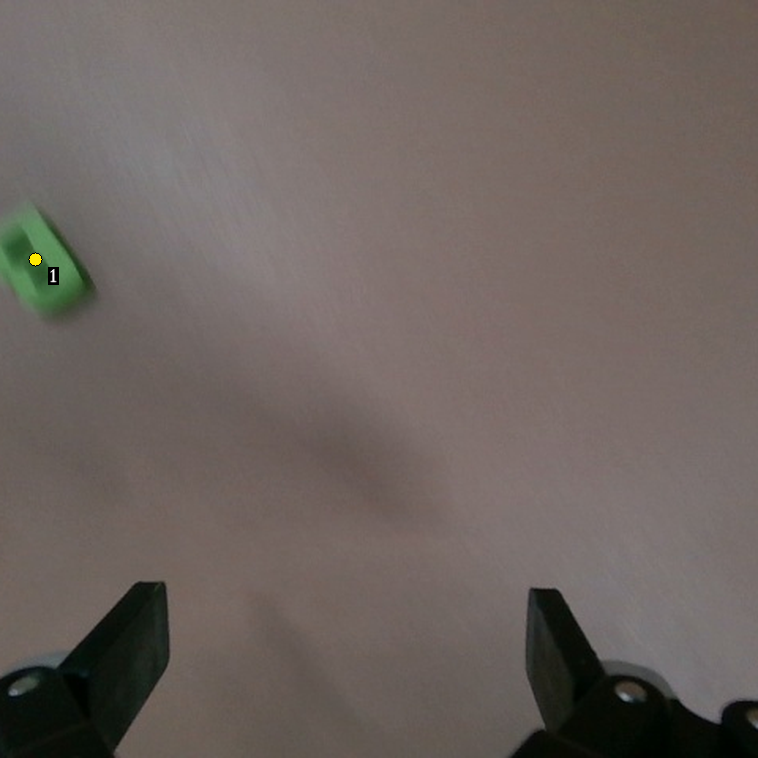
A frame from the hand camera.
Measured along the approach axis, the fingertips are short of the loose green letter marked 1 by 5.3 centimeters.
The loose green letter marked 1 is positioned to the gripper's left.
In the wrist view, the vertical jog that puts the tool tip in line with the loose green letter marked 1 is 10.1 centimeters up.
